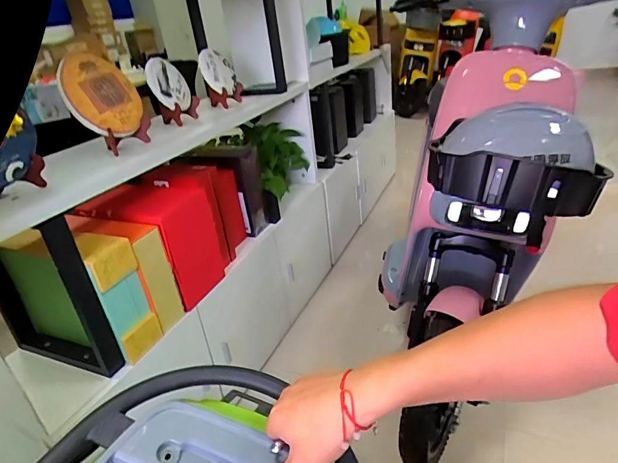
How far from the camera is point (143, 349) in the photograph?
88.5 centimetres

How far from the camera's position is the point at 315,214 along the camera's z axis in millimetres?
1647

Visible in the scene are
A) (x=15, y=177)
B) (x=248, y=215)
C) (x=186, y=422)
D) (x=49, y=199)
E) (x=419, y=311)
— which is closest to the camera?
(x=186, y=422)

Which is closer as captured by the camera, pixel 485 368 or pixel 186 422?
pixel 485 368

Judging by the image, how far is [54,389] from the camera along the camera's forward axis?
2.748 feet

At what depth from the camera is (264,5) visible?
1.36 m

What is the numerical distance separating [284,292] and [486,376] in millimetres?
1051

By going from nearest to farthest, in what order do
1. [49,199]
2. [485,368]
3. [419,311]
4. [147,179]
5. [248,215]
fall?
[485,368], [49,199], [419,311], [147,179], [248,215]

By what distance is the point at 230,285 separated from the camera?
1.16 m

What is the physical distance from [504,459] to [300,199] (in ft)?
3.20

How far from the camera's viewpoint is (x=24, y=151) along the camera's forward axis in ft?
2.38

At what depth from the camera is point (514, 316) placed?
0.36 meters

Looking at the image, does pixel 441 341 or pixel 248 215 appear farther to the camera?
pixel 248 215

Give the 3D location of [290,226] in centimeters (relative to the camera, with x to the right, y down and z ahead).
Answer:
(-6.3, -1.7, 147.6)

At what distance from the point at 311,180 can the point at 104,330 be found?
1.05m

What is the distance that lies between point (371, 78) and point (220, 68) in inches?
58.40

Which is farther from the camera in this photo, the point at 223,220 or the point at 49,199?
the point at 223,220

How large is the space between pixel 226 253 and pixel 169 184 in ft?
0.80

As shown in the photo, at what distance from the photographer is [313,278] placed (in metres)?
1.65

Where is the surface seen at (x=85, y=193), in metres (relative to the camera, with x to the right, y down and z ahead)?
(-0.459, -0.078, 0.879)

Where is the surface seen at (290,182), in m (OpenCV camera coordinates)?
(-0.070, -0.188, 1.642)

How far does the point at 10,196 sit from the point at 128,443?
0.55m

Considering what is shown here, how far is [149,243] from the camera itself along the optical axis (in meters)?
0.90
